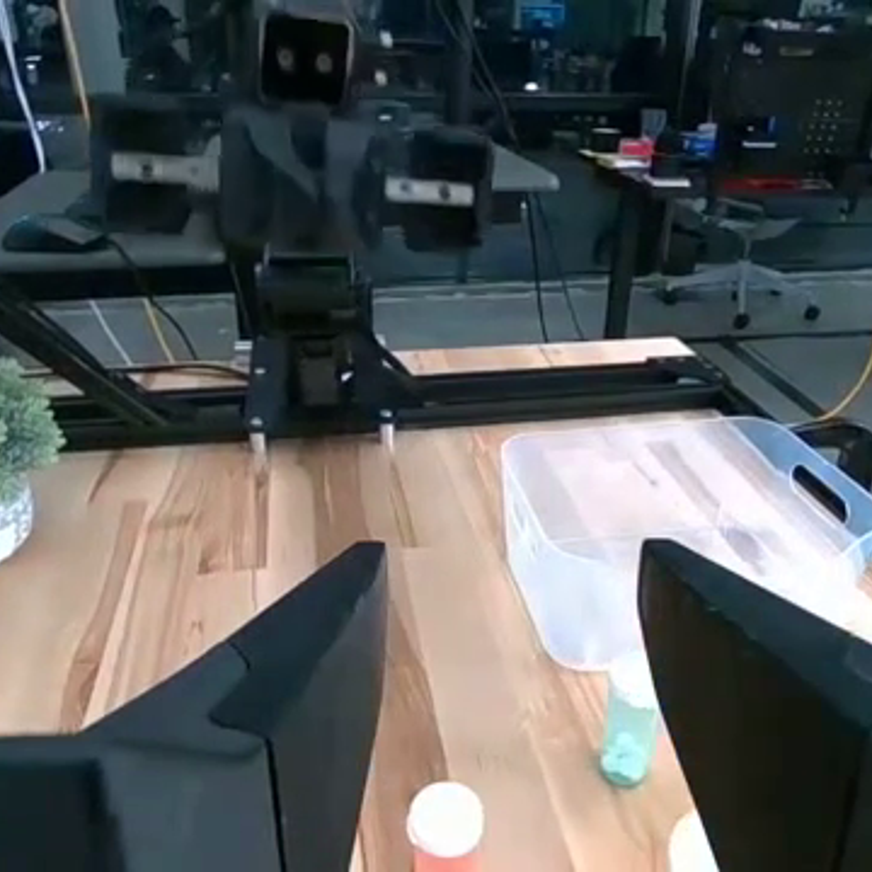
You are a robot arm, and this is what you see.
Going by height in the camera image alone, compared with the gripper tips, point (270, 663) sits lower.
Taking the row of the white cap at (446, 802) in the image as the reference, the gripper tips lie above it.
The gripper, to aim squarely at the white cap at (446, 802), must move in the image down.
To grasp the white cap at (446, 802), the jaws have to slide left.
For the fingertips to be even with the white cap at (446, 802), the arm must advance 11.0 cm.
